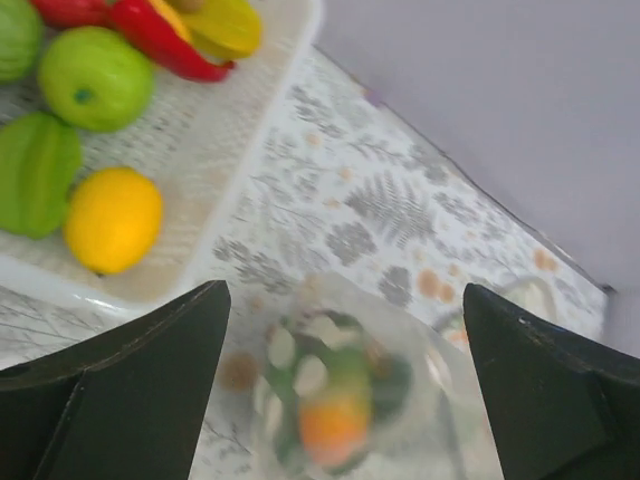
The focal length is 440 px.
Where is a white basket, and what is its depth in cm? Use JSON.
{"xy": [194, 142], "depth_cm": 41.9}
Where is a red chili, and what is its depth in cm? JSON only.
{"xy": [135, 18], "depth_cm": 31.1}
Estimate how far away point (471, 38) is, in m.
0.480
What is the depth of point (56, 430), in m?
0.063
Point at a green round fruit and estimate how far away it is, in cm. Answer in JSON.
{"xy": [95, 79], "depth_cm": 31.2}
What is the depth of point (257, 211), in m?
0.466
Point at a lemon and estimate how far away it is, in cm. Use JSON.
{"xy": [113, 224], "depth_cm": 32.1}
